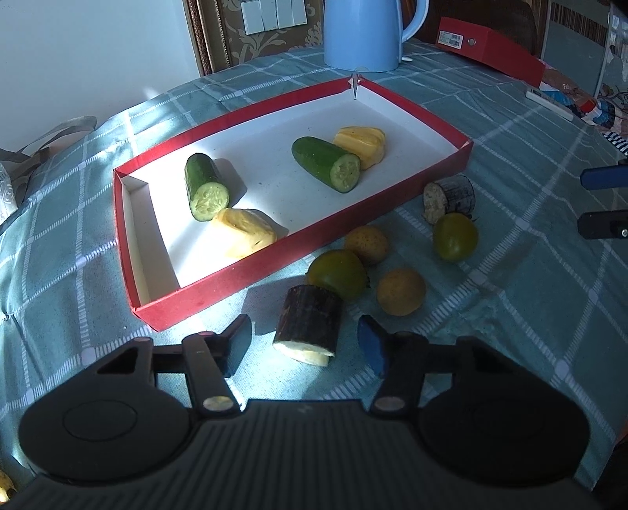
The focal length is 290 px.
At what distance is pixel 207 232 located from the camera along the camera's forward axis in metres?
0.225

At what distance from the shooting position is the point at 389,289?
0.538 ft

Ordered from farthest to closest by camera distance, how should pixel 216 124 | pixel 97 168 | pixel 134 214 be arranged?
pixel 97 168 → pixel 216 124 → pixel 134 214

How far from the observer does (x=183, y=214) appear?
24.0cm

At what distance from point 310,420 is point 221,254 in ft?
0.561

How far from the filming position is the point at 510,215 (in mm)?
220

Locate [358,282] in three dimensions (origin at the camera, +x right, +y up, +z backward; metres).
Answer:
(0.031, -0.020, -0.168)

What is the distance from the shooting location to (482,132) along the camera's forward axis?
1.027 feet

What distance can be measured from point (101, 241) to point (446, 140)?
1.168 ft

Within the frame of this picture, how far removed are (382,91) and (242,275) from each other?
27.8cm

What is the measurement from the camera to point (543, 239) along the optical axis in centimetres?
19.9

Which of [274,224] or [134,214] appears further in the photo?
[134,214]

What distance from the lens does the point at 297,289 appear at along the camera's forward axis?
0.158m

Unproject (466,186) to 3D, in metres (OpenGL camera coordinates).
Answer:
(0.126, 0.048, -0.199)

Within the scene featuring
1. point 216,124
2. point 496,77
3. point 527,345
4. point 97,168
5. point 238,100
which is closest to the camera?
point 527,345

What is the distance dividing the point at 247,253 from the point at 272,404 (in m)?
0.137

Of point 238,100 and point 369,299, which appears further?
point 238,100

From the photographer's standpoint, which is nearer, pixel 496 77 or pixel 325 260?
pixel 325 260

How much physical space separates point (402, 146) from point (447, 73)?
0.359 meters

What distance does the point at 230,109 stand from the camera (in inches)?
14.80

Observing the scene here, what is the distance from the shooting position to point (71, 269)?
0.212m

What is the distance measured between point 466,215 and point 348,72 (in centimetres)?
38.0

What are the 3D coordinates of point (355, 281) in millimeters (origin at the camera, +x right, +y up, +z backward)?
(29, -19, -166)
